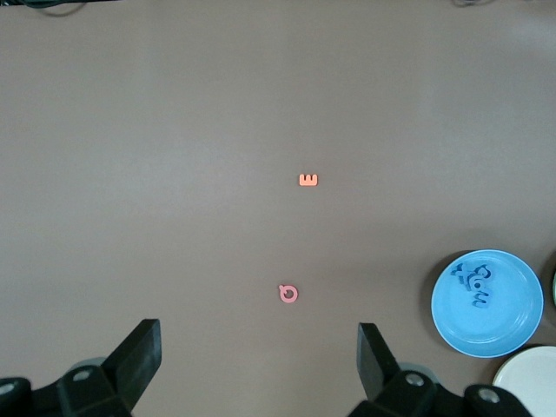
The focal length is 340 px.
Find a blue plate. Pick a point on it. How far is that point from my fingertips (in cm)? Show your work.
Where the fingertips would meet: pixel (259, 339), depth ≈ 16.4 cm
Blue plate: pixel (512, 335), depth ≈ 60.7 cm
Forward = object depth − fingertip depth = 60.7 − 16.4 = 44.3 cm
Right of the fingertips ≈ 43.3 cm
Down from the fingertips ≈ 16.3 cm
Straight-line distance = √(forward² + right² + down²) = √(44.3² + 43.3² + 16.3²) = 64.1 cm
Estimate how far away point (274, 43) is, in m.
0.611
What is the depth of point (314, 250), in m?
0.627
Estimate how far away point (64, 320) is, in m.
0.649
